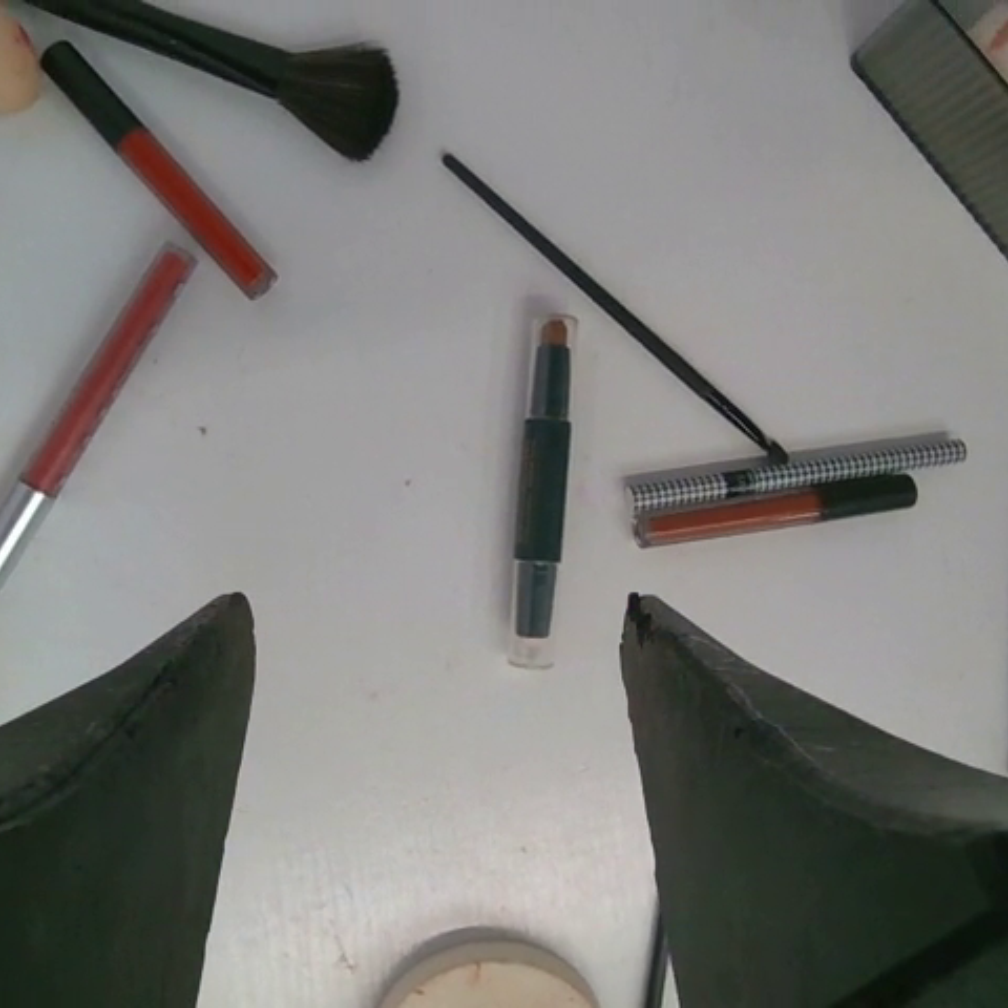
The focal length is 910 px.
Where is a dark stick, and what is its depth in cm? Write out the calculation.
Location: (549, 250)
Edges: (443, 155), (783, 461)
Span in the image = √((783 − 443)² + (461 − 155)²) = 457 px
Real span ≈ 16.4 cm
Distance from the camera = focal length × real span / span in the image = 910 × 16.4 / 457 = 32.7 cm
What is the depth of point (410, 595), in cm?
31.6
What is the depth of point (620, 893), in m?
0.323
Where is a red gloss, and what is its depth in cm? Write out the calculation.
Location: (135, 326)
Edges: (38, 488), (181, 250)
Span in the image = √((181 − 38)² + (488 − 250)²) = 278 px
Real span ≈ 9.1 cm
Distance from the camera = focal length × real span / span in the image = 910 × 9.1 / 278 = 29.8 cm
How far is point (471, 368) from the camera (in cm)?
31.9
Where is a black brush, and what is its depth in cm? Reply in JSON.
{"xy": [332, 85], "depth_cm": 29.9}
